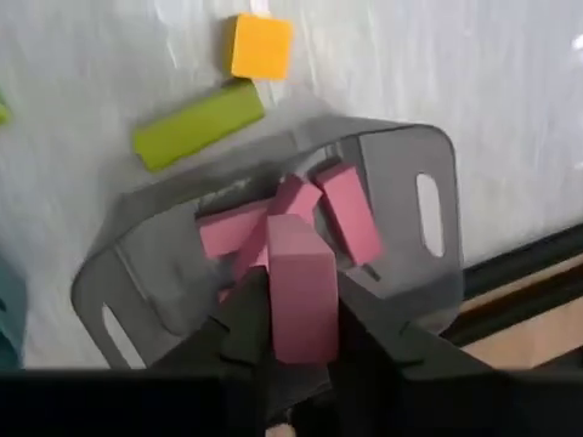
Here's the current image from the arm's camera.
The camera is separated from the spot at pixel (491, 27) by 28.2 cm.
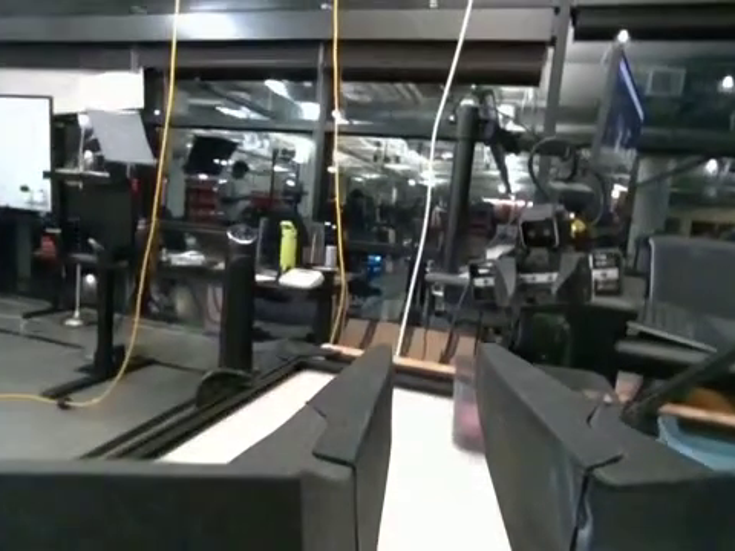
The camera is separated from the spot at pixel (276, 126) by 340.2 cm.
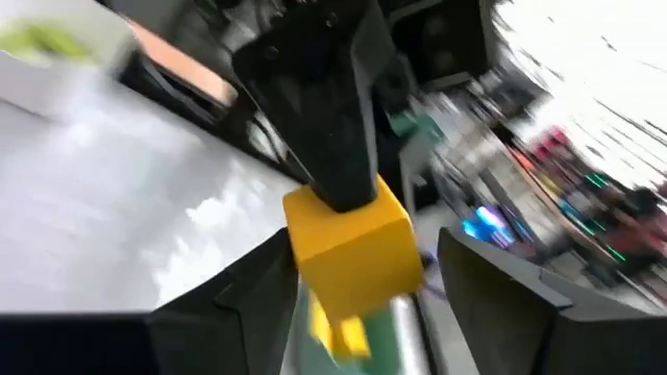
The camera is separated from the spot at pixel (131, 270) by 30.7 cm.
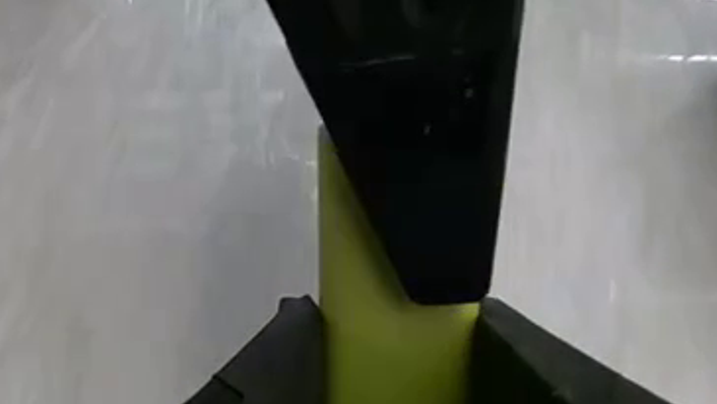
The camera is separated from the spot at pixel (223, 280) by 22.0 cm.
